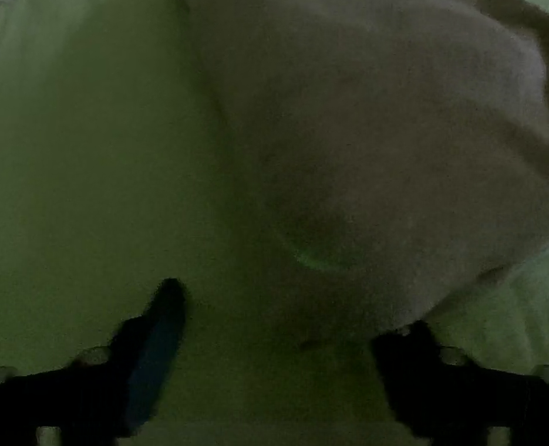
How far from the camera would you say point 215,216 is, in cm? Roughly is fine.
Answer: Close to 16 cm.
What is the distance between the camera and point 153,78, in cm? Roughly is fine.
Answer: I'd estimate 20 cm.
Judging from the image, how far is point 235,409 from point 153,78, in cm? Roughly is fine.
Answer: Roughly 19 cm.
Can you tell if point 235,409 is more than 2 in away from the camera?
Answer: yes
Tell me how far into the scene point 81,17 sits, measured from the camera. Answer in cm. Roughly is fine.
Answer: Estimated at 24 cm.
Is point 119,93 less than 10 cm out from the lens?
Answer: no
